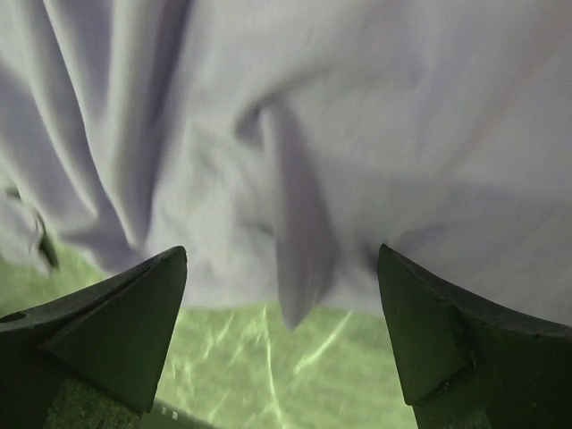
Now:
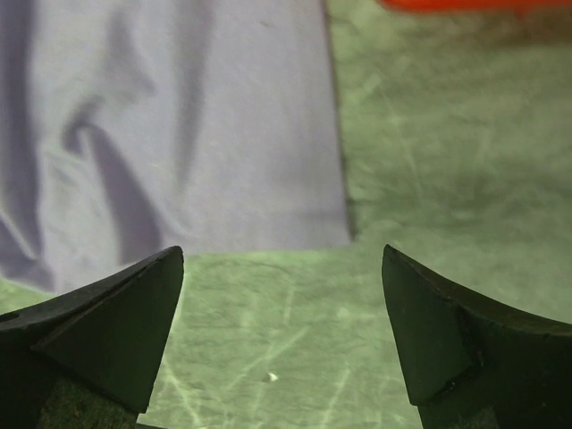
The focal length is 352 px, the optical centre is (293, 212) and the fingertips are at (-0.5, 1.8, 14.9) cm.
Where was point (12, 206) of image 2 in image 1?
[123, 183]
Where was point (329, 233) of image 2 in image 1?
out of view
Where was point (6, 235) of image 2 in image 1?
[110, 214]
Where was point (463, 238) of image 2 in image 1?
out of view
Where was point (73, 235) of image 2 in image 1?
[195, 232]
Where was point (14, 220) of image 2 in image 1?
[122, 199]
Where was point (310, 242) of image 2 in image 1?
out of view
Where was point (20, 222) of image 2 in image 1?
[129, 202]
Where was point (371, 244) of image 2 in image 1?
out of view
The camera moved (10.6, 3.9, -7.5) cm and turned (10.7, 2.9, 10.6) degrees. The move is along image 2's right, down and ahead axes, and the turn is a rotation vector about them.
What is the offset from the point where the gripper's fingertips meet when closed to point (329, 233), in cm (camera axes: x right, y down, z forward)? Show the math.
Same point in image 1: out of view, so can't triangulate
Depth ~ 20.1 cm
Right of the camera = (x - centre x) * depth / focal length = (329 - 293) * 20.1 / 352 = 2.1 cm
Down from the camera = (y - centre y) * depth / focal length = (233 - 212) * 20.1 / 352 = 1.2 cm
From the fingertips = (right, down, depth) - fingertips = (2.1, 1.2, 20.1) - (-0.5, 1.8, 14.9) = (2.6, -0.6, 5.2) cm
Between the fingers? no
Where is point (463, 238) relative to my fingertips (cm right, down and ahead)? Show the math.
Same point in image 1: out of view, so can't triangulate
Depth ~ 18.2 cm
Right of the camera = (x - centre x) * depth / focal length = (463 - 293) * 18.2 / 352 = 8.8 cm
Down from the camera = (y - centre y) * depth / focal length = (238 - 212) * 18.2 / 352 = 1.3 cm
From the fingertips = (right, down, depth) - fingertips = (8.8, 1.3, 18.2) - (-0.5, 1.8, 14.9) = (9.3, -0.5, 3.3) cm
Between the fingers? no
